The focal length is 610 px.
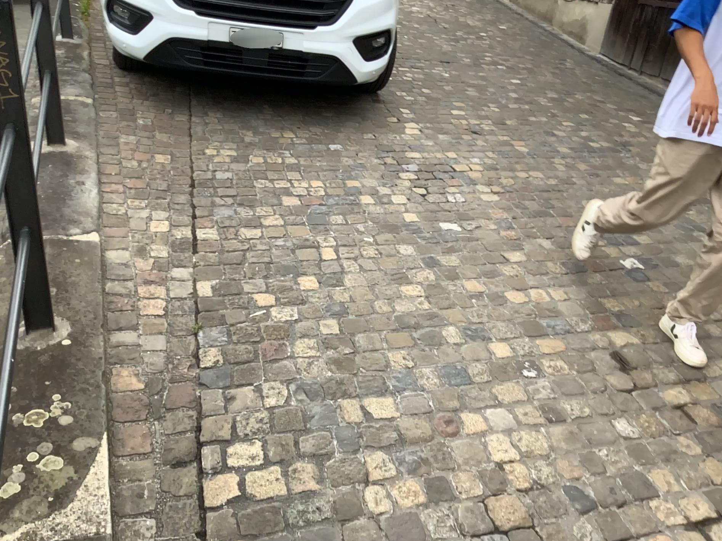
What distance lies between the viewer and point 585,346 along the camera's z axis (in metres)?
2.28

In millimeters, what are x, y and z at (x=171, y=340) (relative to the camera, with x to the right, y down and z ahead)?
(-634, 234, 2019)

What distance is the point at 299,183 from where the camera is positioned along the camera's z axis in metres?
3.21

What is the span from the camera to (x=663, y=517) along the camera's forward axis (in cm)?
164

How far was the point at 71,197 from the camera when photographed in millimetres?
2647

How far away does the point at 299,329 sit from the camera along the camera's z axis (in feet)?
7.11

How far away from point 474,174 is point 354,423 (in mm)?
2193

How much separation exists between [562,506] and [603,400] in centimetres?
51

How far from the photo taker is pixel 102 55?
4.24m

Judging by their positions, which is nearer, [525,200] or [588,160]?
[525,200]

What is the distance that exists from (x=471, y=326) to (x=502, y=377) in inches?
11.4

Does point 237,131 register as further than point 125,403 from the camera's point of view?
Yes

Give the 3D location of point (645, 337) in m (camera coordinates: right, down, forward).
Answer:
(1.11, 0.26, 2.38)

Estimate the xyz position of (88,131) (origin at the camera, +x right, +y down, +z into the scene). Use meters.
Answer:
(-1.49, -0.76, 3.30)

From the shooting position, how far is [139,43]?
3620mm

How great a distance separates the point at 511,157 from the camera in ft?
13.0

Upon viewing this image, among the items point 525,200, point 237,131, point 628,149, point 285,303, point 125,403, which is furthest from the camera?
point 628,149

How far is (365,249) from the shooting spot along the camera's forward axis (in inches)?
106

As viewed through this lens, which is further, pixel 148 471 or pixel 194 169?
pixel 194 169

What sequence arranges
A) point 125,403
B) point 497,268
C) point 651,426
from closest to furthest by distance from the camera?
point 125,403 < point 651,426 < point 497,268

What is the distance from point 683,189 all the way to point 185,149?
8.13ft

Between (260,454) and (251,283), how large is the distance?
86cm

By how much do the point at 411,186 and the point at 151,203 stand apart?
1.38 meters
